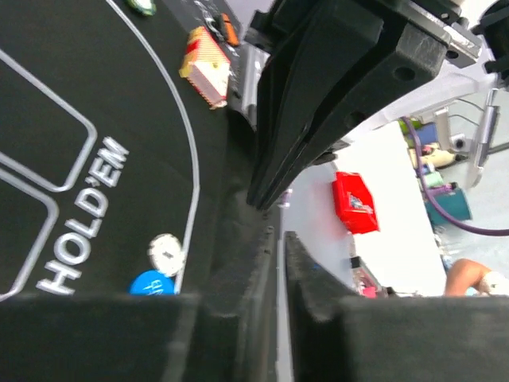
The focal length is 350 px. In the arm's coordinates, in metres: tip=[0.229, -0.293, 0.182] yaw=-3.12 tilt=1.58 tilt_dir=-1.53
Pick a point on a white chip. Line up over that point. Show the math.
White chip: at (165, 252)
Spot straight below the gripper: (40, 307)
Offset right in the image ≈ 0.081 m
Offset up in the image ≈ 0.081 m
Image right, in the arm's axes = (cos(yaw), sin(yaw)) = (cos(-3.12), sin(-3.12)) = (-1.000, -0.022)
Image up, in the arm's axes = (-sin(yaw), cos(yaw)) = (0.022, -1.000)
Move = offset right × image right + offset up × image up = 0.081 × (-1.000, -0.022) + 0.081 × (0.022, -1.000) = (-0.079, -0.083) m
New position = tip + move = (0.229, -0.293) + (-0.079, -0.083) = (0.150, -0.376) m
Distance to move = √((-0.079)² + (-0.083)²) = 0.115 m
Lined up already (within 0.02 m)? 0.115 ≥ 0.02, so no
